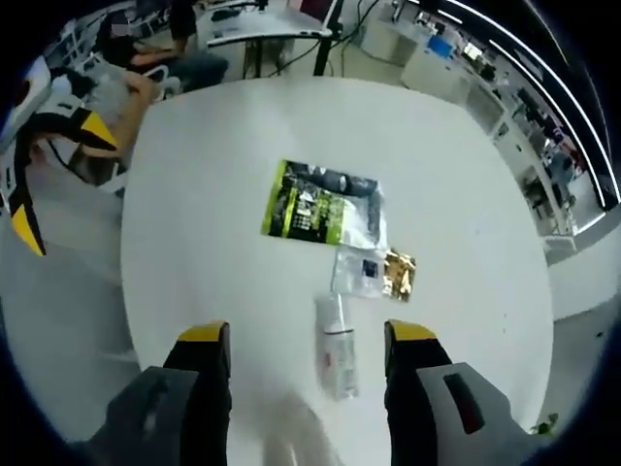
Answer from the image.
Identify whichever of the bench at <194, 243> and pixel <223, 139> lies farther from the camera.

pixel <223, 139>

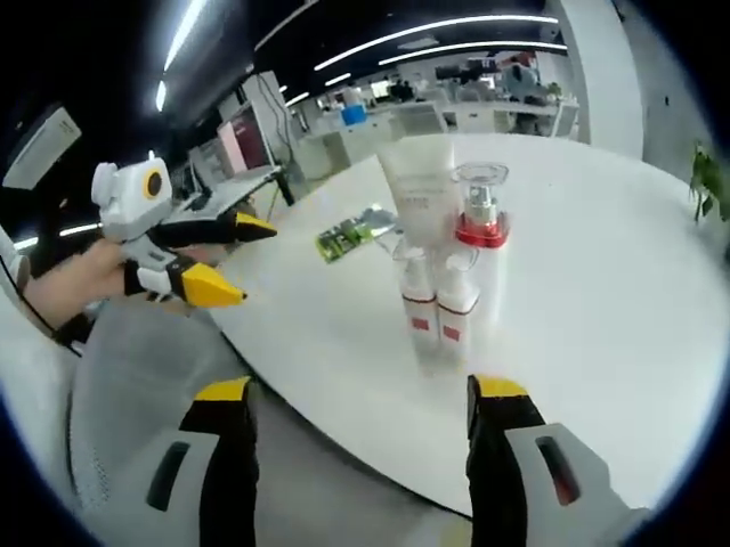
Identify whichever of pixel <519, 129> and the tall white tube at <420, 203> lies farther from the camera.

pixel <519, 129>

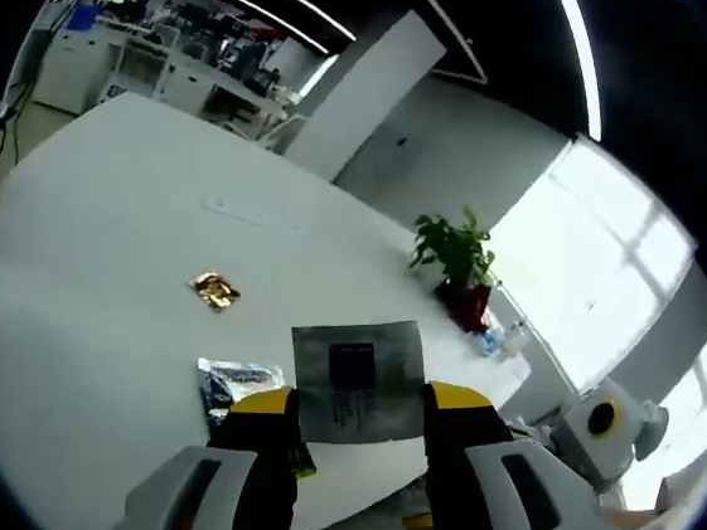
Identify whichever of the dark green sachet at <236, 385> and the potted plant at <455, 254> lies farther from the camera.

the potted plant

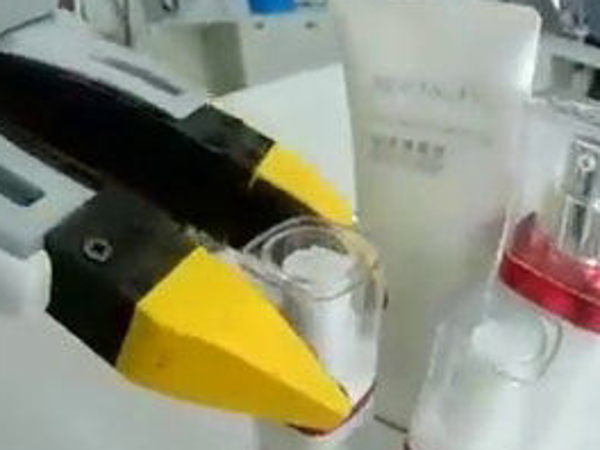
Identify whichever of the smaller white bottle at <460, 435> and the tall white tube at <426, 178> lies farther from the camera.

the tall white tube

